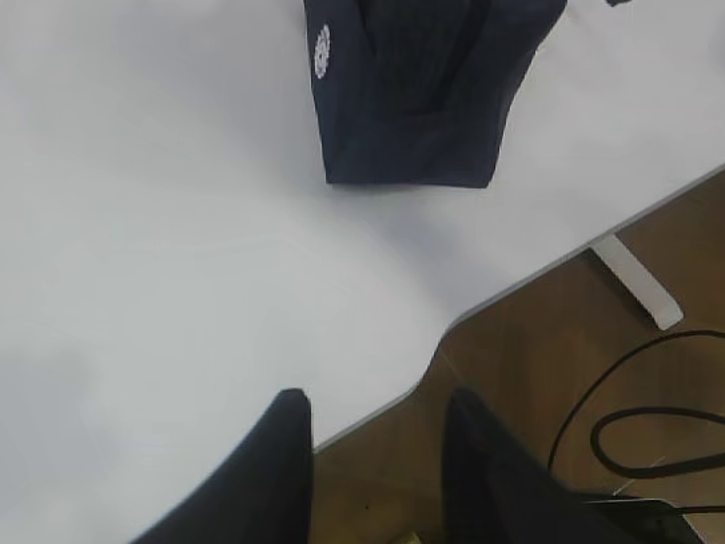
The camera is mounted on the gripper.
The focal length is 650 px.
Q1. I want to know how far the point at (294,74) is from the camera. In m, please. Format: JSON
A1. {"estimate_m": 0.516}

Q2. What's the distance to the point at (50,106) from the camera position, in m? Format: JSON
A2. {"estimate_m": 0.487}

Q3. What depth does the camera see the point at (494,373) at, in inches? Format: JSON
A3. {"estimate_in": 46.6}

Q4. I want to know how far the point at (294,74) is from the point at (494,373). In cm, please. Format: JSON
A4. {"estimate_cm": 80.2}

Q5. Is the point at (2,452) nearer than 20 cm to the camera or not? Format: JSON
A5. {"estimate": false}

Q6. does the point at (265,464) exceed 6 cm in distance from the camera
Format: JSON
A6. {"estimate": true}

